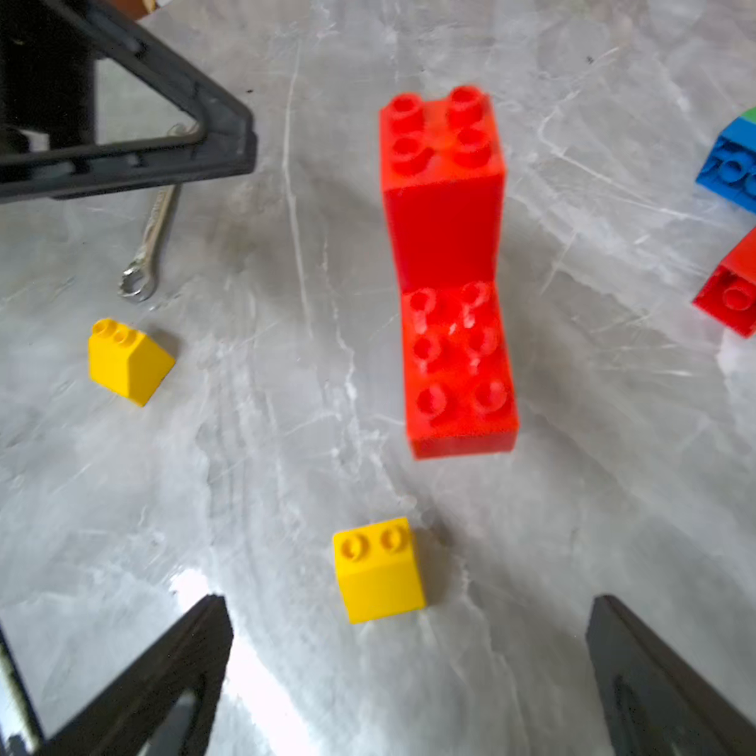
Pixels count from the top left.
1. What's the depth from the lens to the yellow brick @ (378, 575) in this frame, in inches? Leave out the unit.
6.6
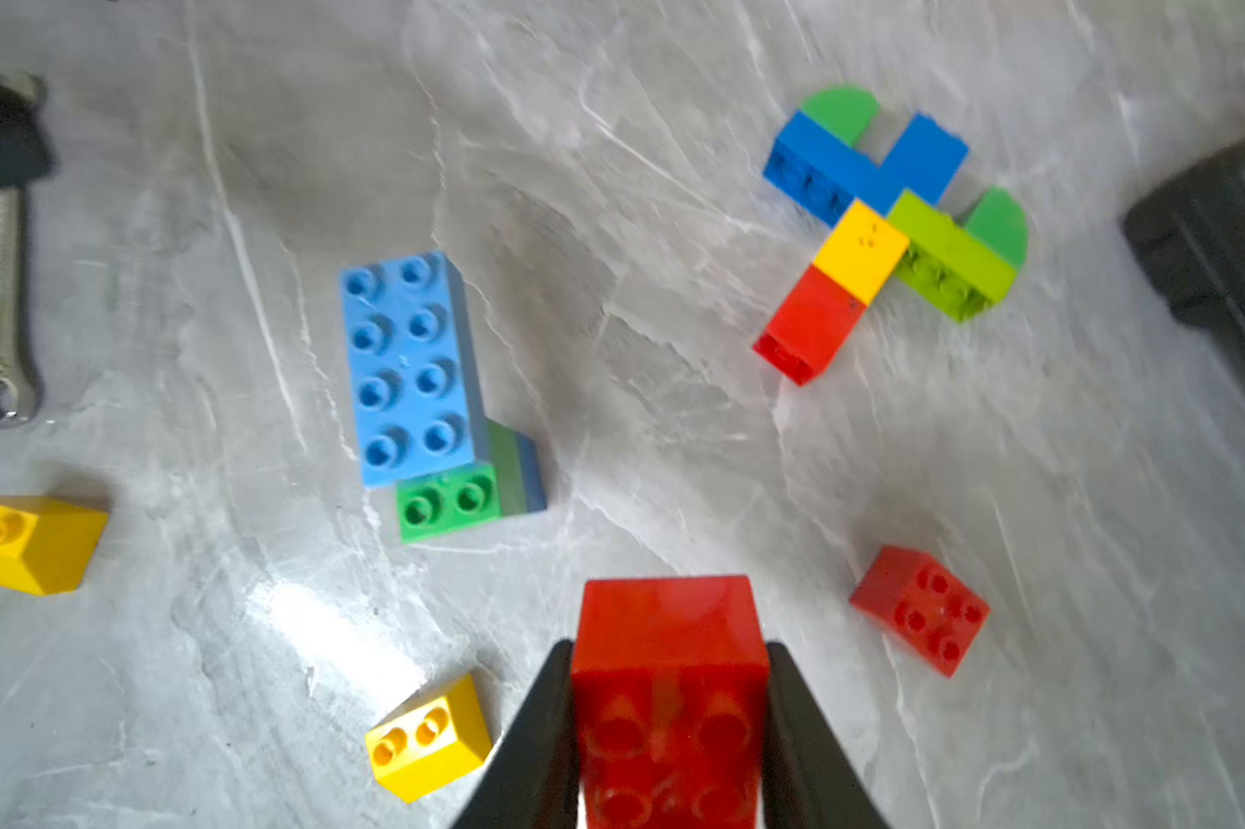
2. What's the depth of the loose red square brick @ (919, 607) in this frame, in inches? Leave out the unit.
7.9
